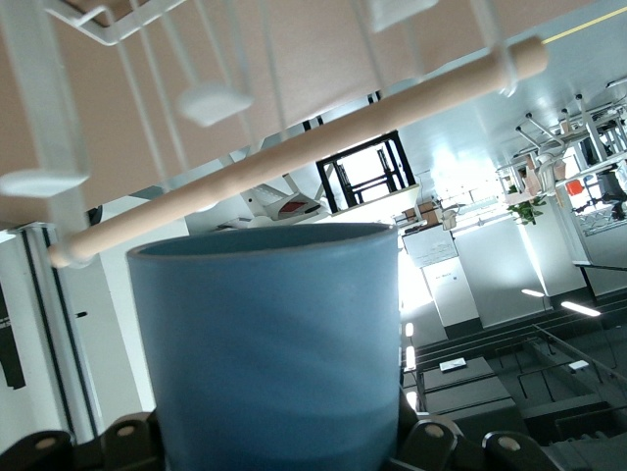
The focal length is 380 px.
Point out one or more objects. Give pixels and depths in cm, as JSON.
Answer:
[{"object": "cup", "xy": [269, 342], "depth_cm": 7.8}, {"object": "rod", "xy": [293, 157], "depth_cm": 16.3}]

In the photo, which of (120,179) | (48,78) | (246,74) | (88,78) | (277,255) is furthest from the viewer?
(120,179)

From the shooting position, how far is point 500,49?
0.137 m

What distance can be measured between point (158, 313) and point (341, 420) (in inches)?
1.88

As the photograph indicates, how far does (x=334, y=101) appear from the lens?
1.698 feet

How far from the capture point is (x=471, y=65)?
0.466ft

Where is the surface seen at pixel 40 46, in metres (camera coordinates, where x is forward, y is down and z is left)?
(0.242, -0.124, 0.177)

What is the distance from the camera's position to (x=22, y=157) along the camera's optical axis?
0.405 metres

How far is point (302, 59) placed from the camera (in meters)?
0.400

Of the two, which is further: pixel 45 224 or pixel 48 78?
pixel 45 224

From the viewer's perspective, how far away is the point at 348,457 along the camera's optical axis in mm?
88

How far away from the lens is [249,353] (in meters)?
0.079

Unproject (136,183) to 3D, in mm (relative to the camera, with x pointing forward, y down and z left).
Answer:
(573, -86, 273)

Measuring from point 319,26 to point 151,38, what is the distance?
152 mm

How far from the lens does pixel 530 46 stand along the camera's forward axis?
0.136 metres

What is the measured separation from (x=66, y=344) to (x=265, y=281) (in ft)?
1.993

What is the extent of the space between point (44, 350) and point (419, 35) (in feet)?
2.128

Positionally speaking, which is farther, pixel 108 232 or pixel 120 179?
pixel 120 179
